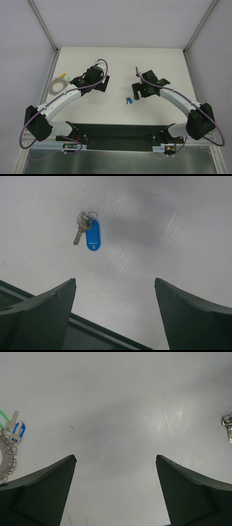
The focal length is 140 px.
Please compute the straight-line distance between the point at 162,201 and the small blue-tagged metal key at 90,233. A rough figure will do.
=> 4 inches
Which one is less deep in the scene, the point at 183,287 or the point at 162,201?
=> The point at 162,201
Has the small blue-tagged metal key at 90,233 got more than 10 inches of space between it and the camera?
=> No
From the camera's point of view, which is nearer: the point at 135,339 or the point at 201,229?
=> The point at 201,229
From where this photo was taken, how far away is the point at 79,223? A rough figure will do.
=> 8 inches
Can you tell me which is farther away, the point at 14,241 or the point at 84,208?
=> The point at 14,241
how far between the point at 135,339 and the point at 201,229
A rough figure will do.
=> 9 inches
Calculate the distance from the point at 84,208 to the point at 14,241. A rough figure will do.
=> 6 inches
